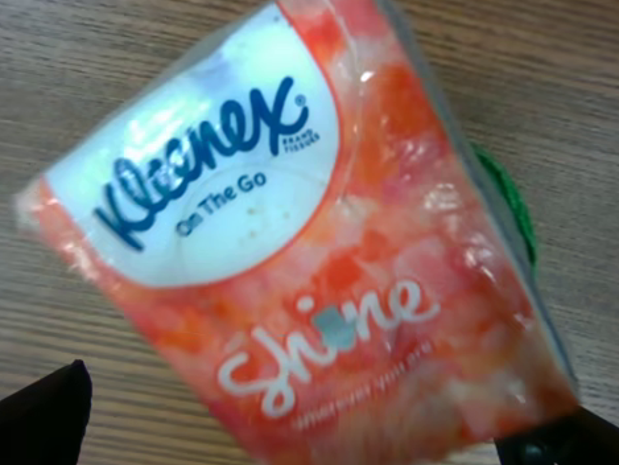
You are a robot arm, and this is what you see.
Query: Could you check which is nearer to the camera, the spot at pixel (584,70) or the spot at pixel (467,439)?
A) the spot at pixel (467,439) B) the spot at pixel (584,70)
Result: A
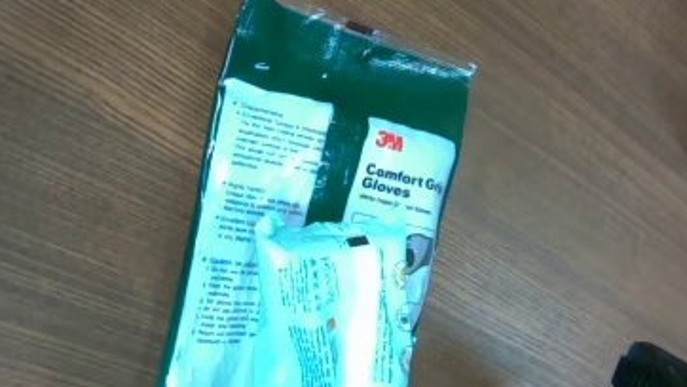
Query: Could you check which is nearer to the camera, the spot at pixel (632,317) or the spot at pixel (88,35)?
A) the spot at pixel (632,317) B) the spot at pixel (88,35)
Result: B
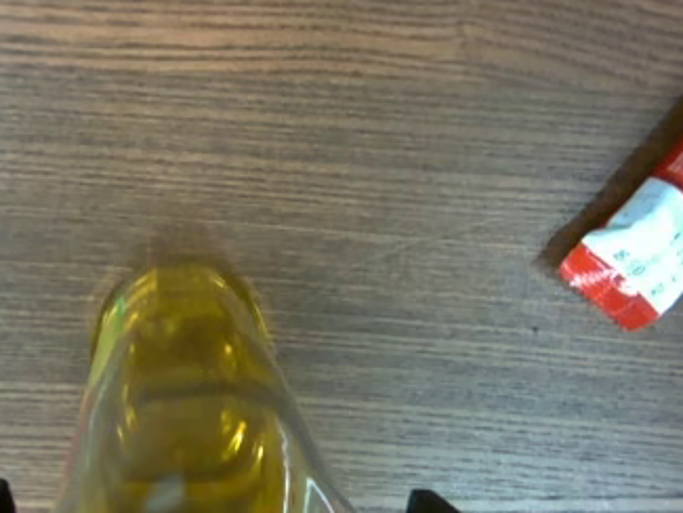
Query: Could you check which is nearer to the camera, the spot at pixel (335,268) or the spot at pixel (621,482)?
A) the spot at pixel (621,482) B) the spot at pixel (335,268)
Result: B
